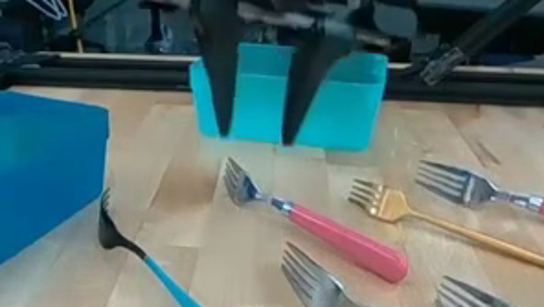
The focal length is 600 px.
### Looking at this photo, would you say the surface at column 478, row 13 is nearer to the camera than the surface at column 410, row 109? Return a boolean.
False

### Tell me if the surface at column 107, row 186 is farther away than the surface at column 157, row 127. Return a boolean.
False

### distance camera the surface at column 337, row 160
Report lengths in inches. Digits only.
22.2

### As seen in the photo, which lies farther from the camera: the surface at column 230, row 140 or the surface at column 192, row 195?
surface at column 230, row 140

